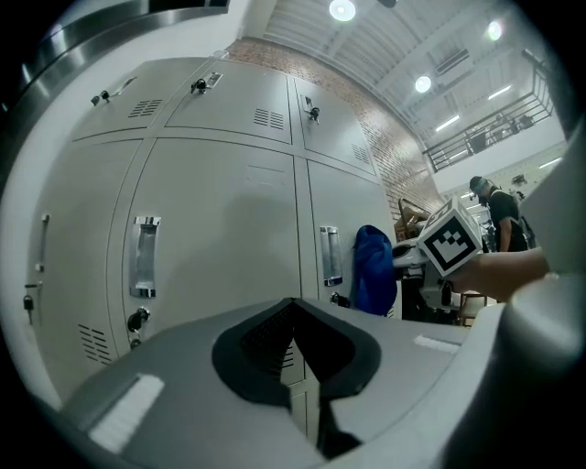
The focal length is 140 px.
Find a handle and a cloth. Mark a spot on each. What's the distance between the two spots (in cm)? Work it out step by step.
Handle: pixel (329, 256), depth ≈ 24.1 cm
Cloth: pixel (374, 271), depth ≈ 20.7 cm
Gap in the image plane ≈ 7.4 cm
Depth gap = 24.1 - 20.7 = 3.4 cm
Straight-line distance = √(gap in the image plane² + depth gap²) = √(7.4² + 3.4²) = 8.1 cm
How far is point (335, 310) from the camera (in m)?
0.082
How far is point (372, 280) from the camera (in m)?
0.206
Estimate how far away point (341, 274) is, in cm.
24.4
